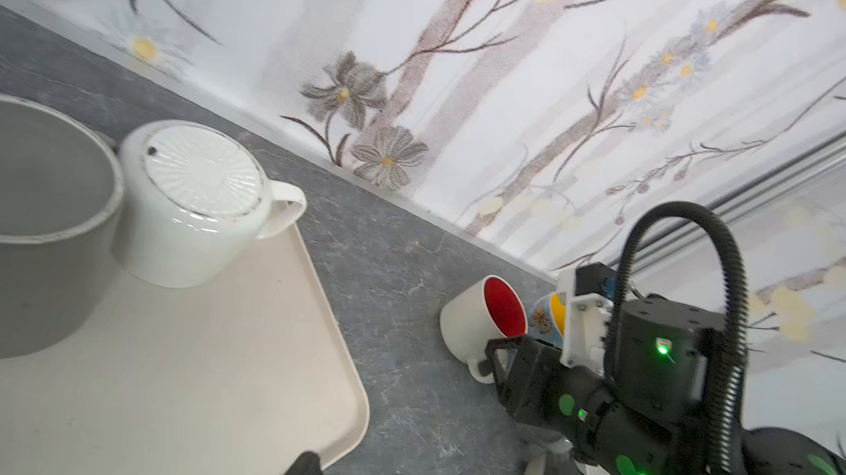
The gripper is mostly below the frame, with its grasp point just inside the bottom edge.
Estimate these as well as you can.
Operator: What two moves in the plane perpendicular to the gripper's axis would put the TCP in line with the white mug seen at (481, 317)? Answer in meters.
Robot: 0.057 meters to the right / 0.164 meters down
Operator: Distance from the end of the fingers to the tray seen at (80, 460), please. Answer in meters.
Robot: 0.239 meters
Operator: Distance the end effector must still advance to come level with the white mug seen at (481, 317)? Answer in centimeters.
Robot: 29.4 centimeters
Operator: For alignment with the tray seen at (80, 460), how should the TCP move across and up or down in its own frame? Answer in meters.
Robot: 0.200 meters to the left / 0.104 meters down
